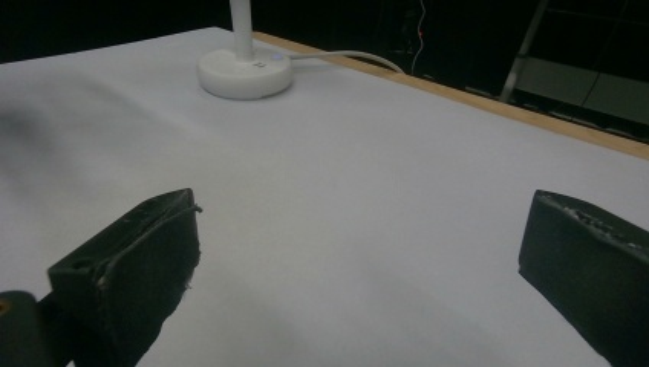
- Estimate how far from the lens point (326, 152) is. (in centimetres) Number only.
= 31.0
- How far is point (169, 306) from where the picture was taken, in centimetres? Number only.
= 7.5
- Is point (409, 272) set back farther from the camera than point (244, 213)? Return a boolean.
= False
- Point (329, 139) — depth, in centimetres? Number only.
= 32.9
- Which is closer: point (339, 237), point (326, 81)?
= point (339, 237)
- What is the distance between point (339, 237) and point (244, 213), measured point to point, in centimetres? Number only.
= 7.1
